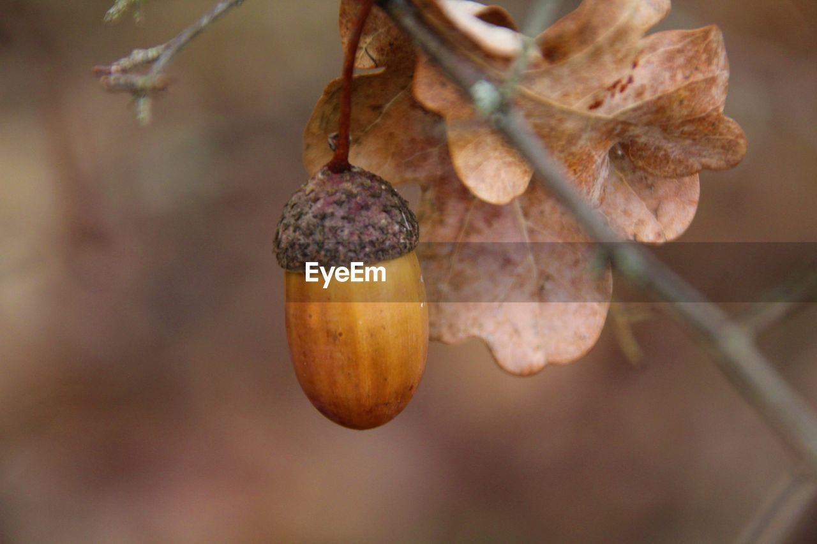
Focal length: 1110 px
Quick one: depth of the acorn at 353,296?

0.129 m

0.058 m: is the acorn cap at 344,221 farther than that from the camera?

yes

Distance of the point at 337,174 from the lens?

0.130 m

Could you estimate how far the point at 440,303 is from the camera?

0.142 m

The point at 590,53: more than 0.2 m from the lens or not?

no

Kindly provide the distance between the acorn at 353,296 and the acorn cap at 344,221.

0.009 m

Tell me the distance between the point at 337,174 and the point at 650,1.

0.041 m

